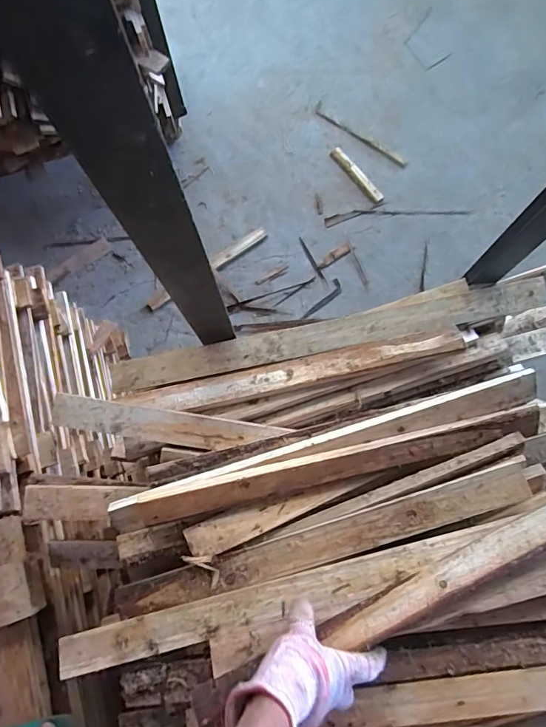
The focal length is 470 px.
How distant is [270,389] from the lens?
0.628 m

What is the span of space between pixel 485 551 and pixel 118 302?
56.93 inches

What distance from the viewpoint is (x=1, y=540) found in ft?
2.185

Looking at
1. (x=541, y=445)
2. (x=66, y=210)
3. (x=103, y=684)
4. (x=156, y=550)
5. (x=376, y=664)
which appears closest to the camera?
(x=376, y=664)

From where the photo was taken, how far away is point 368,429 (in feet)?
1.901

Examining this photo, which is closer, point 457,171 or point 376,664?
point 376,664

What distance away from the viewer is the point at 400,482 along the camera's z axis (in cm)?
56.7

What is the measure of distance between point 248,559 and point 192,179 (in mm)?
1565

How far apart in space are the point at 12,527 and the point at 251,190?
143.8cm

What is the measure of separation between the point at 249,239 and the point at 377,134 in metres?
0.647

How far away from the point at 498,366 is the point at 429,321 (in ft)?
0.390

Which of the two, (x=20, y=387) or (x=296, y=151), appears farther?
(x=296, y=151)

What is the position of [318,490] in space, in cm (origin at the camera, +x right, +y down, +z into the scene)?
(5.6, 15.6, 58.1)

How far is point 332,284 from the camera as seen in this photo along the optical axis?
168.1 centimetres

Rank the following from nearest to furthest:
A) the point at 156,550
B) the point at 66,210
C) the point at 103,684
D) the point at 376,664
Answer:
1. the point at 376,664
2. the point at 156,550
3. the point at 103,684
4. the point at 66,210

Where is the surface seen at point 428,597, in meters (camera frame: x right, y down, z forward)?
(0.163, 0.245, 0.493)

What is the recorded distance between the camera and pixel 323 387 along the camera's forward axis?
0.631m

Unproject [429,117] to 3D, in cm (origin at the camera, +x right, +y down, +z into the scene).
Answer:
(60.6, -95.2, 182.8)

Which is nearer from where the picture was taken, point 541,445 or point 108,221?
point 541,445

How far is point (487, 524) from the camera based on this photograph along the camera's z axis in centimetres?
53.1

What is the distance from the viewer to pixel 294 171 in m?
1.761

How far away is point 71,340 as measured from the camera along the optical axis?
110.4 centimetres

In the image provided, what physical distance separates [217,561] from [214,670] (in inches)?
4.21
